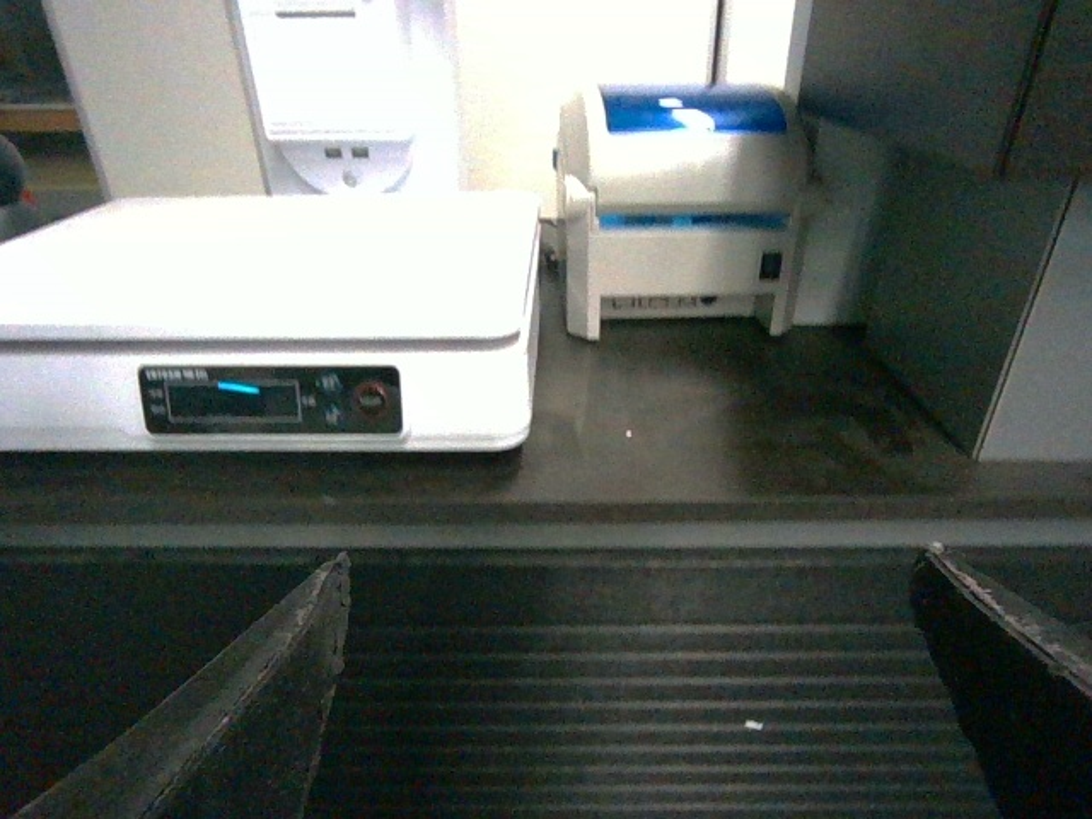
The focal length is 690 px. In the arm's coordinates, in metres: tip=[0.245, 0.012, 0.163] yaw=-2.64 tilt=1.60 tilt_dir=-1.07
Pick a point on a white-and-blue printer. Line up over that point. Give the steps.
White-and-blue printer: at (683, 212)
Going straight down, the gripper lands: below the picture
Error right in the picture: about 0.069 m
Error up in the picture: about 0.417 m
Picture right, in the arm's axes = (cos(yaw), sin(yaw)) = (cos(-2.64), sin(-2.64)) = (-0.877, -0.481)
Picture up, in the arm's axes = (-sin(yaw), cos(yaw)) = (0.481, -0.877)
Move = error right * picture right + error up * picture up = 0.069 * (-0.877, -0.481) + 0.417 * (0.481, -0.877) = (0.140, -0.399) m
New position = tip + move = (0.245, 0.012) + (0.140, -0.399) = (0.385, -0.387) m
Distance to move = sqrt(0.140^2 + (-0.399)^2) = 0.423 m
Already lined up (within 0.02 m)? 0.423 >= 0.02, so no
